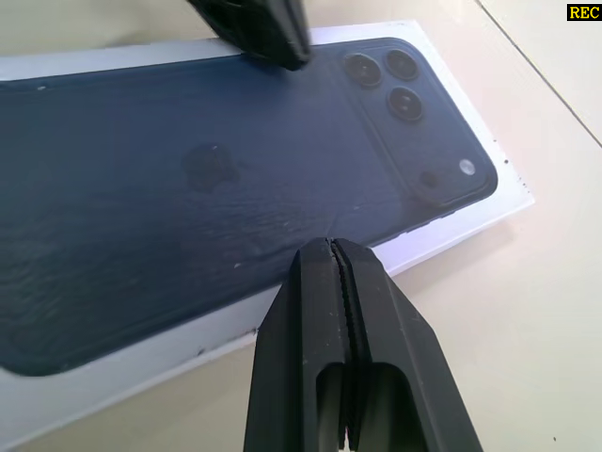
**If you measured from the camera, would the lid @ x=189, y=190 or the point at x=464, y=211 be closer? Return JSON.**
{"value": "lid @ x=189, y=190"}

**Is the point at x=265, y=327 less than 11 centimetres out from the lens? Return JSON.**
{"value": true}

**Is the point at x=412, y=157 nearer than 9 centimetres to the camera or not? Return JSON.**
{"value": false}

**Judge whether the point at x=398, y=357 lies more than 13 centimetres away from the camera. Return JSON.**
{"value": false}

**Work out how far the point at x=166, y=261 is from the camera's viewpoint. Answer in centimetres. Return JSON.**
{"value_cm": 8.8}

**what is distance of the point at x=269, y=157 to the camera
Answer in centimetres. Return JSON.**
{"value_cm": 10.9}

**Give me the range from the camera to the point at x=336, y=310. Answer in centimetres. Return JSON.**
{"value_cm": 6.7}

